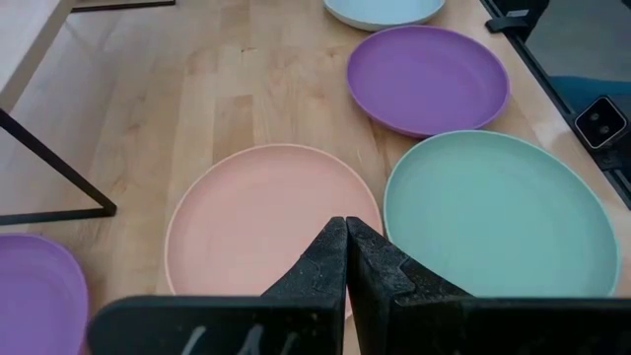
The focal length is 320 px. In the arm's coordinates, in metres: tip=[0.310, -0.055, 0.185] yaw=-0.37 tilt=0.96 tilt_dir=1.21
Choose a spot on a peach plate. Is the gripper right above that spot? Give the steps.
Peach plate: pixel (257, 217)
Spot straight below the gripper: (336, 334)
Error right in the image: about -0.075 m
Error up in the image: about 0.109 m
Image right, in the arm's axes = (cos(yaw), sin(yaw)) = (cos(-0.37), sin(-0.37)) = (0.932, -0.362)
Image up, in the arm's axes = (-sin(yaw), cos(yaw)) = (0.362, 0.932)
Move = error right * image right + error up * image up = -0.075 * (0.932, -0.362) + 0.109 * (0.362, 0.932) = (-0.030, 0.129) m
New position = tip + move = (0.310, -0.055) + (-0.030, 0.129) = (0.280, 0.074) m
Length of the move = sqrt((-0.030)^2 + 0.129^2) = 0.132 m
Lined up (within 0.02 m)? 0.132 >= 0.02, so no
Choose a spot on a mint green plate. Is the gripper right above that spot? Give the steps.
Mint green plate: pixel (503, 217)
Spot straight below the gripper: (336, 334)
Error right in the image: about 0.169 m
Error up in the image: about 0.103 m
Image right, in the arm's axes = (cos(yaw), sin(yaw)) = (cos(-0.37), sin(-0.37)) = (0.932, -0.362)
Image up, in the arm's axes = (-sin(yaw), cos(yaw)) = (0.362, 0.932)
Move = error right * image right + error up * image up = 0.169 * (0.932, -0.362) + 0.103 * (0.362, 0.932) = (0.195, 0.035) m
New position = tip + move = (0.310, -0.055) + (0.195, 0.035) = (0.505, -0.020) m
Length of the move = sqrt(0.195^2 + 0.035^2) = 0.198 m
Lined up (within 0.02 m)? 0.198 >= 0.02, so no
